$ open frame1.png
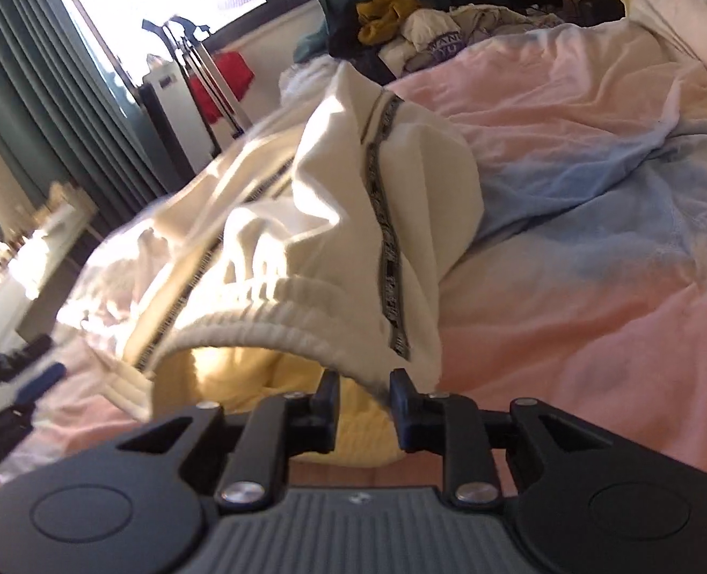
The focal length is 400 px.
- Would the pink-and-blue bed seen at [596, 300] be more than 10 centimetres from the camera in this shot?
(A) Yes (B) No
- A
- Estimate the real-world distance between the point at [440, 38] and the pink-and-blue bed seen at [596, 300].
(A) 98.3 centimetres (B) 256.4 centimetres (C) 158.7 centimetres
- A
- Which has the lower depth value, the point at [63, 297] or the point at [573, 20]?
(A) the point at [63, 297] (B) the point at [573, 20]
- B
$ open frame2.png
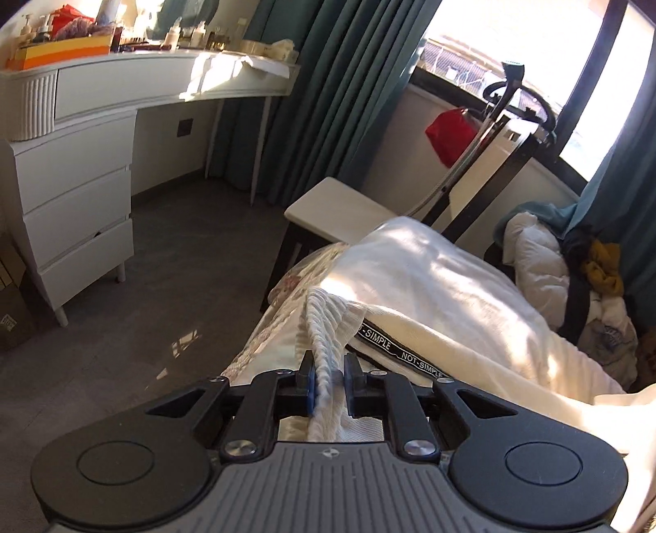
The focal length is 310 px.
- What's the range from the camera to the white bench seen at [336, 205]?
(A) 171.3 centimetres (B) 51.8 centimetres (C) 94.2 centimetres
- C
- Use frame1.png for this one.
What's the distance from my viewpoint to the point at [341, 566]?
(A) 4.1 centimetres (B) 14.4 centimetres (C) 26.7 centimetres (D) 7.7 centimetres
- A
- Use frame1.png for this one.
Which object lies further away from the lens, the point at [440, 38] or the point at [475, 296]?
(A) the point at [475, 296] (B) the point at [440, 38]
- B
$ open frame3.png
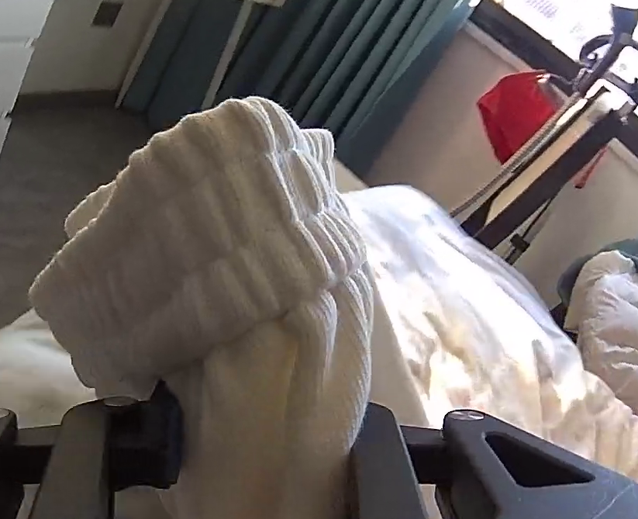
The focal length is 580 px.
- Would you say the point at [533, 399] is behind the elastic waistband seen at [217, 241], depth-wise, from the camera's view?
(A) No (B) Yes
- B
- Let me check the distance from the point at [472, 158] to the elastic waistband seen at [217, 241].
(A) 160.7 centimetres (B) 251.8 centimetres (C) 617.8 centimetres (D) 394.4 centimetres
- A
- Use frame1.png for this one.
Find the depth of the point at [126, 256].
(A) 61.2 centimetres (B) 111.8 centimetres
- A
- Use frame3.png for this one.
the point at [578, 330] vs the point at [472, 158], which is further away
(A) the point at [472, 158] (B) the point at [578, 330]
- A
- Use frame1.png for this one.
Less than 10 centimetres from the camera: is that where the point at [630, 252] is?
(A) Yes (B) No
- B
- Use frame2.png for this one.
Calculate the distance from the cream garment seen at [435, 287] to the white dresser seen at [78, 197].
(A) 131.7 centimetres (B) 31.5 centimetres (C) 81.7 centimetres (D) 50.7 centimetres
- C
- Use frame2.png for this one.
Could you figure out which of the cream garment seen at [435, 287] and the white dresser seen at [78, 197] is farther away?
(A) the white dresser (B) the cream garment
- A
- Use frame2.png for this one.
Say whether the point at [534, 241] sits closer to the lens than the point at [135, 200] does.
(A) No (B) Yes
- B
